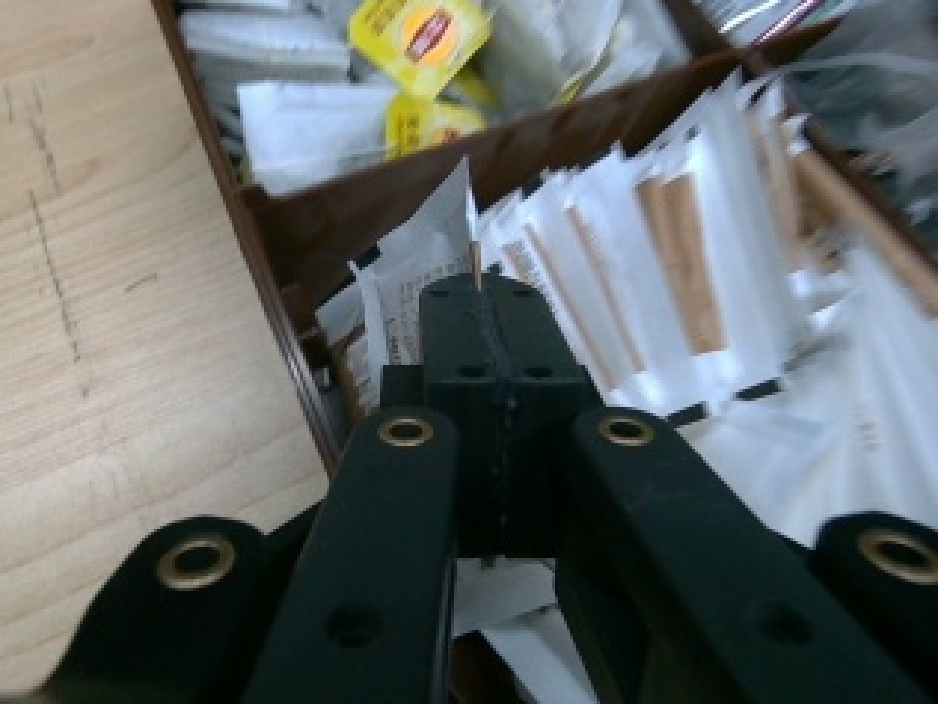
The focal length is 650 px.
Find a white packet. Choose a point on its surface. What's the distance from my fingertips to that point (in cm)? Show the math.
Where the fingertips would meet: at (459, 319), depth ≈ 10.8 cm
White packet: at (330, 147), depth ≈ 15.3 cm
Ahead = object depth - fingertip depth = 15.3 - 10.8 = 4.5 cm
Right of the fingertips ≈ -2.8 cm
Down from the fingertips ≈ -4.3 cm
Distance = sqrt(ahead^2 + right^2 + down^2) = sqrt(4.5^2 + (-2.8)^2 + (-4.3)^2) = 6.8 cm
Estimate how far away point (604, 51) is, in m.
0.161
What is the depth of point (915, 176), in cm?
13.5
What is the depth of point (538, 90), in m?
0.165
